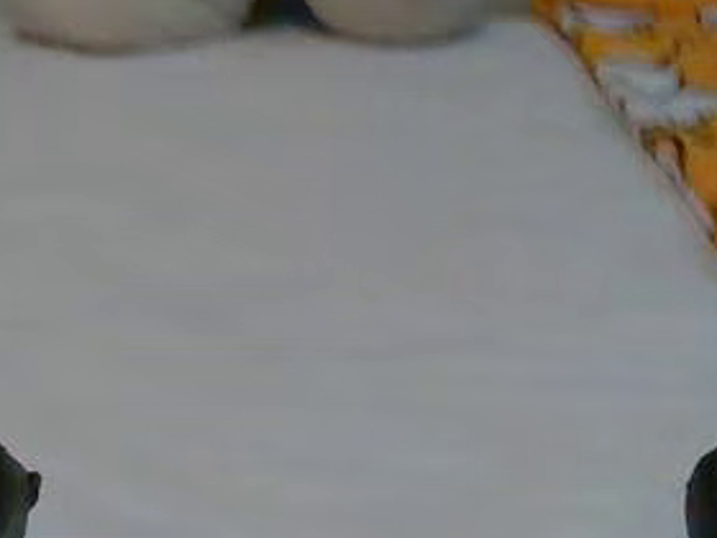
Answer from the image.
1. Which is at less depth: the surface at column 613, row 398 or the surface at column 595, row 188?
the surface at column 613, row 398
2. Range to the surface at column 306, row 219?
approximately 0.645 m
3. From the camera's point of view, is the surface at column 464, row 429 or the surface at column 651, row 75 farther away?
the surface at column 651, row 75
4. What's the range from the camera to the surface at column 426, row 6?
approximately 1.005 m
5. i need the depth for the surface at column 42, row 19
approximately 0.980 m
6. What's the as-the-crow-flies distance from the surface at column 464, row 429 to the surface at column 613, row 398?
approximately 0.073 m
